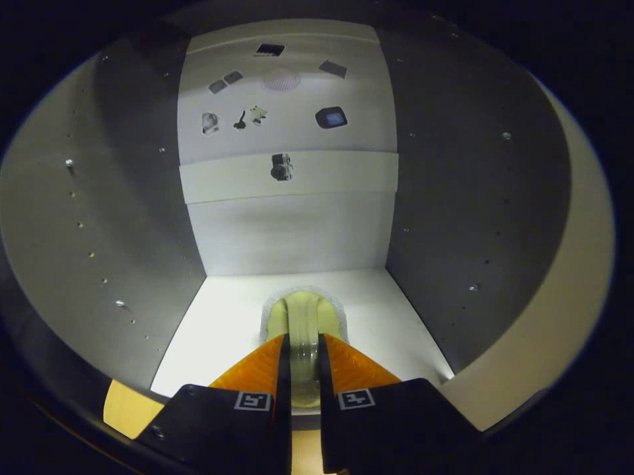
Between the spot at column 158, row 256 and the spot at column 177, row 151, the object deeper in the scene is the spot at column 177, row 151.
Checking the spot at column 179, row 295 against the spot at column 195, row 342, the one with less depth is the spot at column 195, row 342.
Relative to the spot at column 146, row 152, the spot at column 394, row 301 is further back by 12.3cm.
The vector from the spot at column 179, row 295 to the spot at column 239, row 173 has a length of 22.7cm.
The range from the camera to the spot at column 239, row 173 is 29.4cm.
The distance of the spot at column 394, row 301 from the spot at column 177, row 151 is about 43.4cm.
